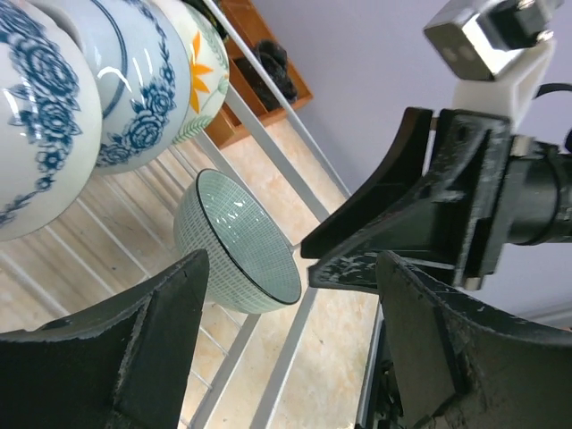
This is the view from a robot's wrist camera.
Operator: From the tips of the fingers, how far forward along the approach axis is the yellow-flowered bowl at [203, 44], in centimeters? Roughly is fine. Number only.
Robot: 17
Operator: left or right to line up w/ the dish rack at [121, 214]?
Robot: left
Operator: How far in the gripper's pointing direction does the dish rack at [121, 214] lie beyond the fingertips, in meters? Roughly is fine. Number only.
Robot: 0.11
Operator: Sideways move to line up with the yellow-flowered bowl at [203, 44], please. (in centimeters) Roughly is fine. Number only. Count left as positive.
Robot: +6
